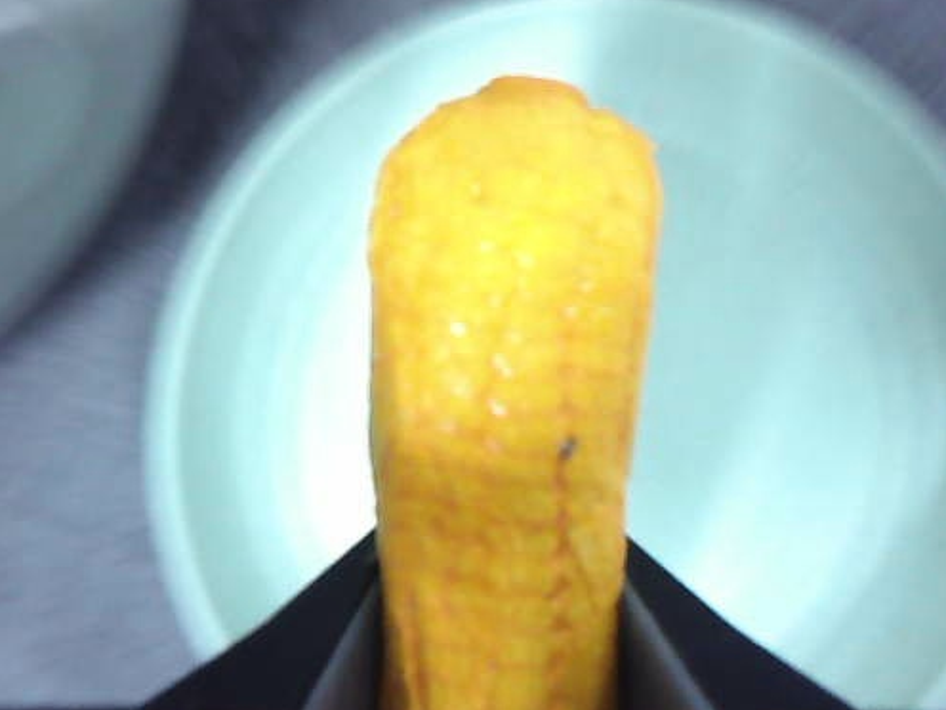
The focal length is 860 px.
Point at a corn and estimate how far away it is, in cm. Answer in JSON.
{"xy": [514, 441], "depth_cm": 9.0}
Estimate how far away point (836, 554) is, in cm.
22.3
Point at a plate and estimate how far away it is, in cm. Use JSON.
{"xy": [824, 310], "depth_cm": 21.8}
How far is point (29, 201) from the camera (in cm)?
17.6
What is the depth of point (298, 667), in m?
0.087
